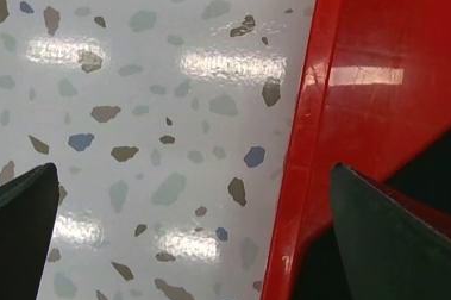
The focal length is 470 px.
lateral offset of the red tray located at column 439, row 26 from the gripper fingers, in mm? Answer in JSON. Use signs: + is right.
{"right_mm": 159}
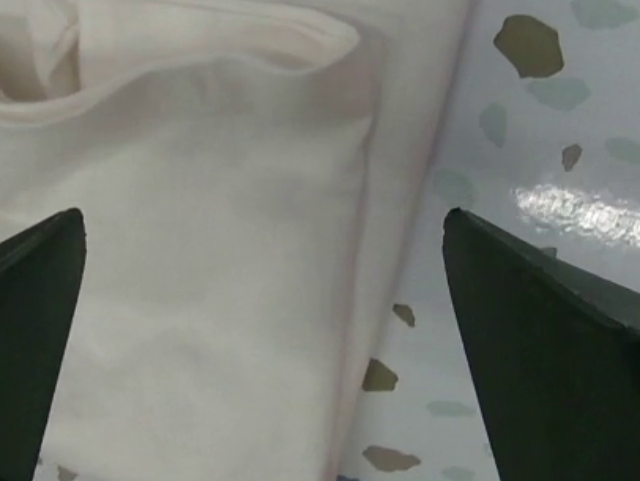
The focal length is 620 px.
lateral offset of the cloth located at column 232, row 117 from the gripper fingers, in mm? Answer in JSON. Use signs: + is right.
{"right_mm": -11}
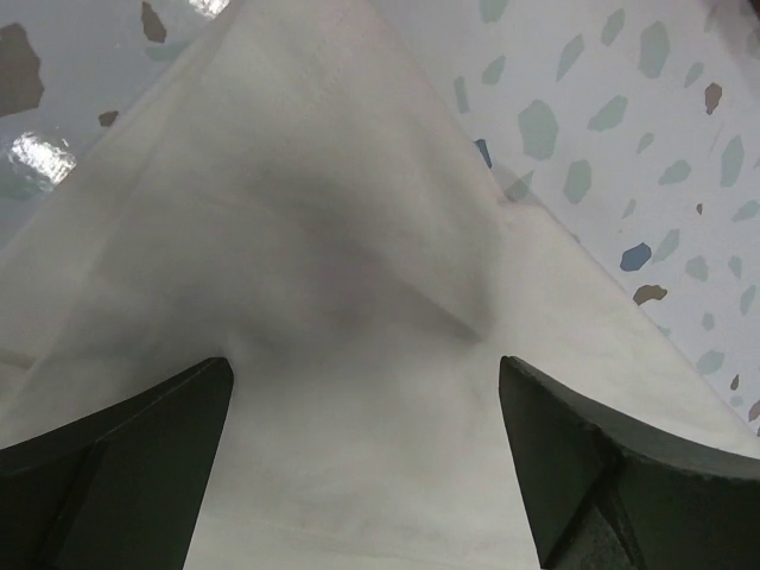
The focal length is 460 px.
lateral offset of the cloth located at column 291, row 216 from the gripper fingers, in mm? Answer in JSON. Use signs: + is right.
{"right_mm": -21}
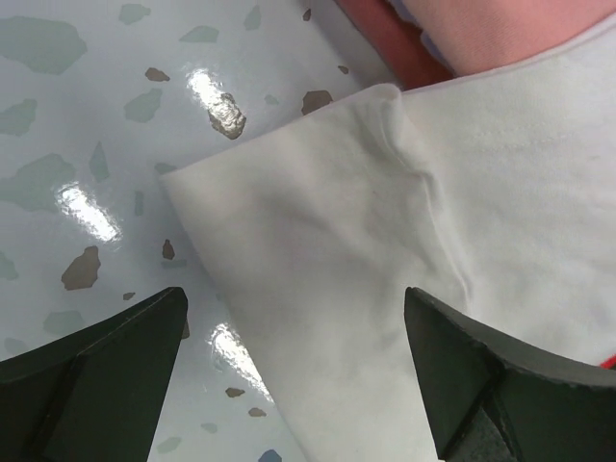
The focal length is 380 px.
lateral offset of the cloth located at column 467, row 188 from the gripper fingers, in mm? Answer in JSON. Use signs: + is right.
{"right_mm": 63}
